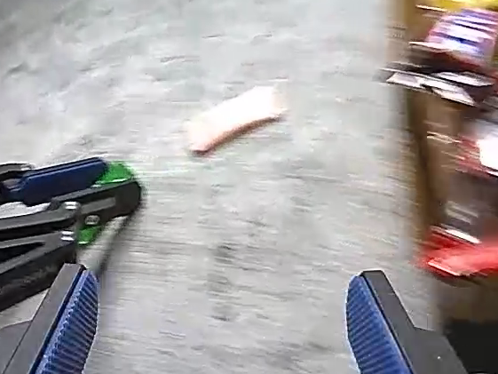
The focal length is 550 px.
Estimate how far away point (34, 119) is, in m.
0.37
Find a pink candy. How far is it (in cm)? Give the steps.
Pixel: (237, 118)
Opposite edges: (187, 140), (284, 94)
Size in pixels = √((284 − 187)² + (140 − 94)²) = 107 px
Physical size ≈ 5.8 cm
Distance from the camera = focal length × physical size / size in pixels = 550 × 5.8 / 107 = 29.8 cm
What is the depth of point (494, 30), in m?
0.19
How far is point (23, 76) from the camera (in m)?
0.40
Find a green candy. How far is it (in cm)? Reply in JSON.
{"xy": [119, 171], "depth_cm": 29.3}
